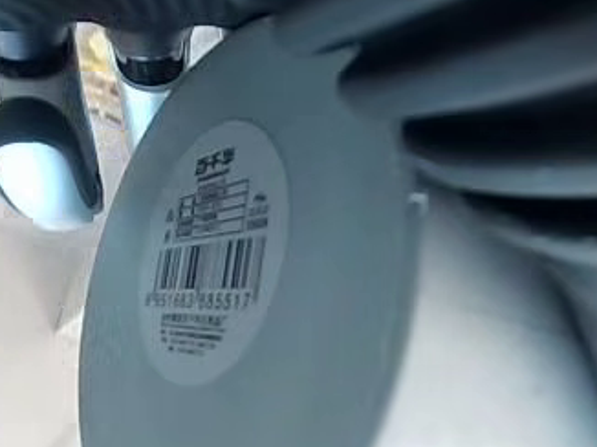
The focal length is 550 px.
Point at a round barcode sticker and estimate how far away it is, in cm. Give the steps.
Location: (211, 262)
Endpoints: (176, 382), (250, 123)
Size in pixels = √((250 − 176)² + (382 − 123)²) = 269 px
Physical size ≈ 4.3 cm
Distance = focal length × physical size ÷ size in pixels = 550 × 4.3 ÷ 269 = 8.8 cm
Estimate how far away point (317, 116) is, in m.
0.076
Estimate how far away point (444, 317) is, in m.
0.062
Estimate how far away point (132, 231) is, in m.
0.112
